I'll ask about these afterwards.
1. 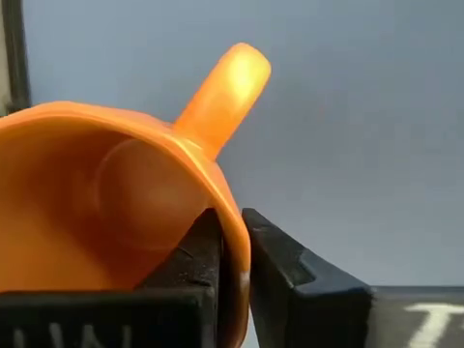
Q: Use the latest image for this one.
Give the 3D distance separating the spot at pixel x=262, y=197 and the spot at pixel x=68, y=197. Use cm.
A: About 9.3 cm
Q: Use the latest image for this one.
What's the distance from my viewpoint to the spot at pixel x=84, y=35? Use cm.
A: About 19.3 cm
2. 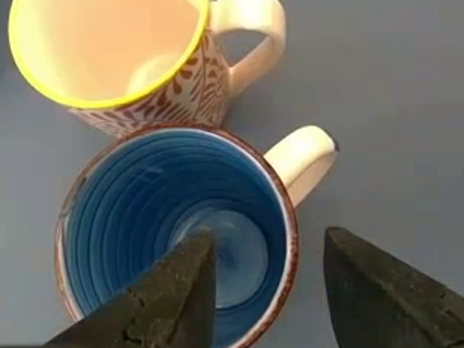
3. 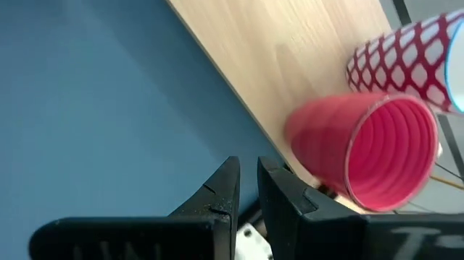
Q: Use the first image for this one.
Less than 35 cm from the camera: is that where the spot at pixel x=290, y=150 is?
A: Yes
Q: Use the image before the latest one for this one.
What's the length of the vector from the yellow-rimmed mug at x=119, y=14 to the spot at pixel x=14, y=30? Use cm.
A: About 5.4 cm
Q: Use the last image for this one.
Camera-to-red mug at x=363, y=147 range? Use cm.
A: About 23.3 cm
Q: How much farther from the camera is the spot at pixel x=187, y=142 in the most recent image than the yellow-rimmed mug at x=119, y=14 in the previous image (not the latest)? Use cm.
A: 4.1 cm
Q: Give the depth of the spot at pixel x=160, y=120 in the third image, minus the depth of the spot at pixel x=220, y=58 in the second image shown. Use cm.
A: 4.4 cm
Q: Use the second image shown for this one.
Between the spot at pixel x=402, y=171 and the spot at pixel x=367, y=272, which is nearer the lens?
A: The spot at pixel x=367, y=272
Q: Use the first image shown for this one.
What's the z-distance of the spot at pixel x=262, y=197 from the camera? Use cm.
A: About 16.6 cm
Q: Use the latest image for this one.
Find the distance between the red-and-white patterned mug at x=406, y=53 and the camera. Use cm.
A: About 18.9 cm
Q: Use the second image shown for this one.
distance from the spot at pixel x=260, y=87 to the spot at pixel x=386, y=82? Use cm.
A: About 7.3 cm
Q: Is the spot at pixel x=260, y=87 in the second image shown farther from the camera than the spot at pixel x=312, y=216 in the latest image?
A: Yes
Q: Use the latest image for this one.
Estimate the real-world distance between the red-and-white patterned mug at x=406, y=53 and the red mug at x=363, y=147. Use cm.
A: About 9.1 cm
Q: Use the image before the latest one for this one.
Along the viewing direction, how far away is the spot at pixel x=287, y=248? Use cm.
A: About 15.9 cm
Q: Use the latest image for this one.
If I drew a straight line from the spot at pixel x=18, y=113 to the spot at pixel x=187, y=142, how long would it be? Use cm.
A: About 16.1 cm
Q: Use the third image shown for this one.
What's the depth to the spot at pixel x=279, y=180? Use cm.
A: About 7.8 cm
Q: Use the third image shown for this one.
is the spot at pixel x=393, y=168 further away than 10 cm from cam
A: Yes
